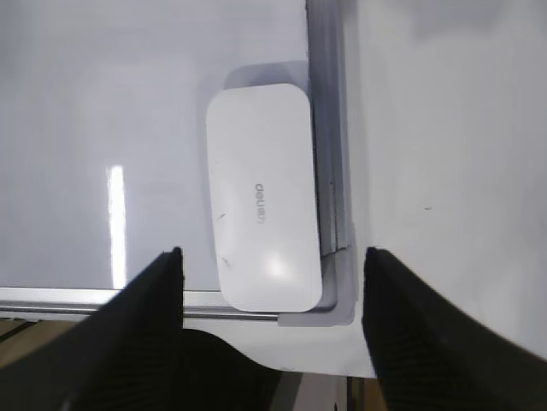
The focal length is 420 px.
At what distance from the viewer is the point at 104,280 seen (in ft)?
0.974

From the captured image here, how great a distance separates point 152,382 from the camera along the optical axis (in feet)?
0.302

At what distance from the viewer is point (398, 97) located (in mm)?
256

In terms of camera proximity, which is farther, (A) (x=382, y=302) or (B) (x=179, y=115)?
(B) (x=179, y=115)

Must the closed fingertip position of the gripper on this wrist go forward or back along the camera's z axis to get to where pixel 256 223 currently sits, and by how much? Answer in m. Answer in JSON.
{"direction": "forward", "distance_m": 0.115}

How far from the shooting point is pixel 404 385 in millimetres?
91

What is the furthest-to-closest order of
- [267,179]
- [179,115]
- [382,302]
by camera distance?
1. [179,115]
2. [267,179]
3. [382,302]

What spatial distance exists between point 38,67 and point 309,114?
19.8 cm

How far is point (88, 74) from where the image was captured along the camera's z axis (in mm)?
286

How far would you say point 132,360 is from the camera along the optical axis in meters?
0.078

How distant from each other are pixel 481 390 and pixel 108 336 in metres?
0.061

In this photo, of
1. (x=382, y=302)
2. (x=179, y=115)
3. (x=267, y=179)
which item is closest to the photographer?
(x=382, y=302)

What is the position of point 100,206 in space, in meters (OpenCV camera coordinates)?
(-0.122, 0.012, 0.293)

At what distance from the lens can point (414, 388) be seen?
0.085 meters

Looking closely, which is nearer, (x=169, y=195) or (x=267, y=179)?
(x=267, y=179)

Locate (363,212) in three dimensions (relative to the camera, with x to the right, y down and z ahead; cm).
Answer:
(5.6, 1.4, 26.6)

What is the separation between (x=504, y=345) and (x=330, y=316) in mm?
187

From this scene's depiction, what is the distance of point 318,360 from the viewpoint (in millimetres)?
281

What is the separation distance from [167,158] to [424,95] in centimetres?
16.7

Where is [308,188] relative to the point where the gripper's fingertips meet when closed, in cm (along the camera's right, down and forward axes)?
(1.9, -2.6, 10.8)

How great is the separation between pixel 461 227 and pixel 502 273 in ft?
0.118

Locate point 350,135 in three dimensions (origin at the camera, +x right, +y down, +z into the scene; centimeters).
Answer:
(4.7, -3.4, 26.3)

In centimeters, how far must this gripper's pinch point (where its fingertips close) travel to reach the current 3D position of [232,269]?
12.7

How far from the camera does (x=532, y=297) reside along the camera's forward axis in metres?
0.251

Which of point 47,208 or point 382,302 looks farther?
point 47,208

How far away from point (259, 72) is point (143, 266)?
6.01 inches

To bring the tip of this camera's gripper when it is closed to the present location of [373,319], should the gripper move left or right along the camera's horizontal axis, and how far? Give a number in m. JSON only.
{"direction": "right", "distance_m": 0.027}
